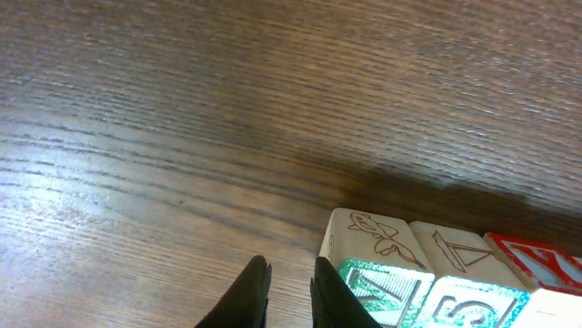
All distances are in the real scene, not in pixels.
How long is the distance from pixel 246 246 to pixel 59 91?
0.092 meters

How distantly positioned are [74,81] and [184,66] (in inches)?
1.65

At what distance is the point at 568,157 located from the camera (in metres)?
0.103

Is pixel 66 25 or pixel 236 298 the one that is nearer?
pixel 236 298

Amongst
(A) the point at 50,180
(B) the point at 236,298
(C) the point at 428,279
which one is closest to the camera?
(B) the point at 236,298

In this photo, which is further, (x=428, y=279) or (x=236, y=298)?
(x=428, y=279)

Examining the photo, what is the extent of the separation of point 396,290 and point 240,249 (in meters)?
0.065

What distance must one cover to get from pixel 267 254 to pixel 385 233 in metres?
0.051

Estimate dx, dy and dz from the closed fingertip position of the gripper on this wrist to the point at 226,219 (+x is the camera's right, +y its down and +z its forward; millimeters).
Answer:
(-25, -12, 27)

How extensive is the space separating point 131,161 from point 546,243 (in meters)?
0.168

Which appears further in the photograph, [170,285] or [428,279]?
[170,285]

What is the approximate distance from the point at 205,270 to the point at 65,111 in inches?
3.35

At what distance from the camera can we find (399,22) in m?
0.091

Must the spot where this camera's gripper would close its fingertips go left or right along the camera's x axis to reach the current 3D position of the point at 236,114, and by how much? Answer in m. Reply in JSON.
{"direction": "left", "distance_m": 0.018}

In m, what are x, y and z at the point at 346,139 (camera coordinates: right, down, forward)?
(0.021, -0.008, 0.106)

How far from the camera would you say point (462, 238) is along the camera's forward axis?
11.0cm

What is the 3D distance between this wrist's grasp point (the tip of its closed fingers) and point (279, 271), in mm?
38

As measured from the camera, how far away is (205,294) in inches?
5.44

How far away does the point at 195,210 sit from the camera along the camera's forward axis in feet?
0.398

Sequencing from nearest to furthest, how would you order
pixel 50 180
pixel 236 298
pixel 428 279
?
pixel 236 298
pixel 428 279
pixel 50 180

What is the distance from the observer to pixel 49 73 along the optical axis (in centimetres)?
10.5

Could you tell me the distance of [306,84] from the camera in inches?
3.94

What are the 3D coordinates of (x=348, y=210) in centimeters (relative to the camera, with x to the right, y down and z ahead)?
(2.4, 1.8, 11.5)

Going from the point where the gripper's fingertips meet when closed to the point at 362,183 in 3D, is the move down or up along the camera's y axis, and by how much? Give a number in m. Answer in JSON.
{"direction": "up", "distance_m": 0.027}

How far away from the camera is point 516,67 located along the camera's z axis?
0.094 meters

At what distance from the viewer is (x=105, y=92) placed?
106mm

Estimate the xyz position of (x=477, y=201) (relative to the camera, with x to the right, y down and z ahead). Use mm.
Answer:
(72, 15, 112)
